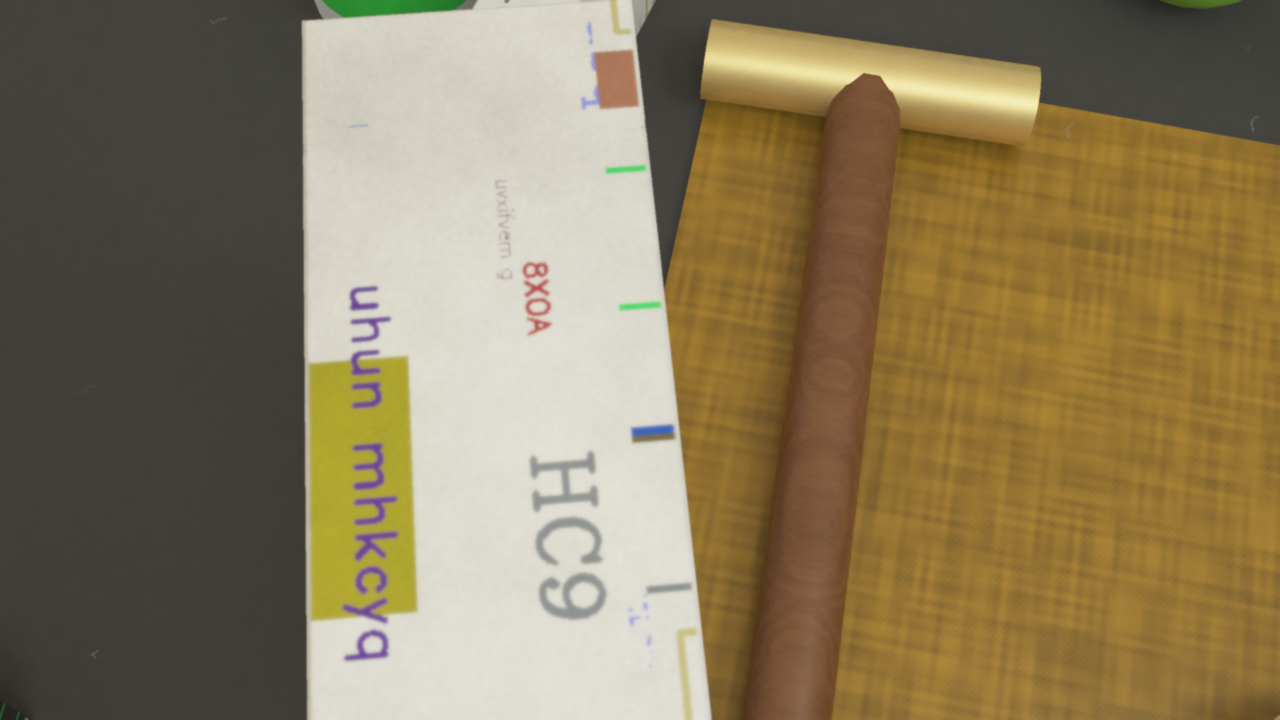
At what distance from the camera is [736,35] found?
52.6 cm

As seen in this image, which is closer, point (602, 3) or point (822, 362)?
point (602, 3)

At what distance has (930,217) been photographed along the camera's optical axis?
52.9 centimetres

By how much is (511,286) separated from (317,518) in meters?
0.05

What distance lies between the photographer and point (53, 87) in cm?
54.8

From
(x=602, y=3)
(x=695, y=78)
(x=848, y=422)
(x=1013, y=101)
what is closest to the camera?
(x=602, y=3)

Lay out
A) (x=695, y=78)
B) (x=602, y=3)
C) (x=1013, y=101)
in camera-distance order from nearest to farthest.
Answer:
1. (x=602, y=3)
2. (x=1013, y=101)
3. (x=695, y=78)

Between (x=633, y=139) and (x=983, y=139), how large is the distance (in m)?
0.28

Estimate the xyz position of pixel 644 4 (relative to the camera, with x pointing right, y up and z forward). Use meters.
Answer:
(0.002, 0.124, 0.552)

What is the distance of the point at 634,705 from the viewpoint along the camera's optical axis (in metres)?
0.24

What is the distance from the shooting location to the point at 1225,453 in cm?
49.6

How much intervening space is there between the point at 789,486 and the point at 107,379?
8.59 inches

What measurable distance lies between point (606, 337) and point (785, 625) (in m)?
0.20

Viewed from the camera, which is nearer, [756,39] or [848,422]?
[848,422]

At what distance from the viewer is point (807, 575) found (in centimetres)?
45.2

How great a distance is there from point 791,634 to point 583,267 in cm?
20.2

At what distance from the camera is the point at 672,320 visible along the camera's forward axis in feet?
1.68

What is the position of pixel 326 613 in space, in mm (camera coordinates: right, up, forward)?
(-49, -39, 247)

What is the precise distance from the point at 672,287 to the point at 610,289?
0.810 feet

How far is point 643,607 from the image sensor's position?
9.78 inches

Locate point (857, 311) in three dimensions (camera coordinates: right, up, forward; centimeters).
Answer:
(6.7, 1.5, 48.7)

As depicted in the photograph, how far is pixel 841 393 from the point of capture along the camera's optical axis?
475mm
